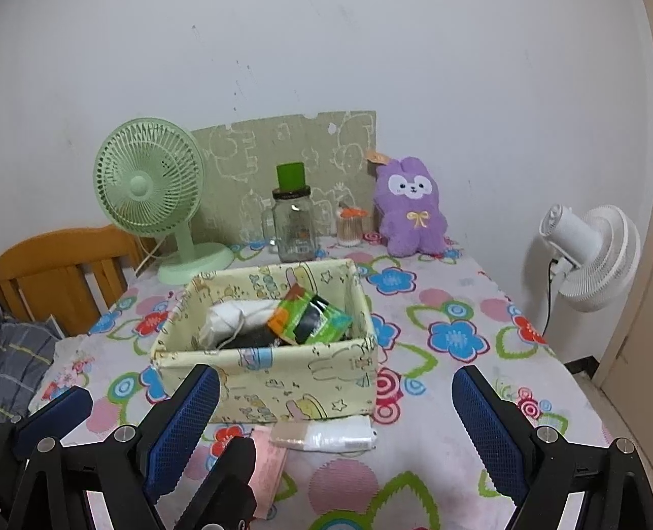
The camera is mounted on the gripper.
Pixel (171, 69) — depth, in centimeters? Around 53.8 cm.
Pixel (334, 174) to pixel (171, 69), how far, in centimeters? Around 45.7 cm.
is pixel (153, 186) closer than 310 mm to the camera Nope.
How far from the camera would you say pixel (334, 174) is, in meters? Around 0.668 m.
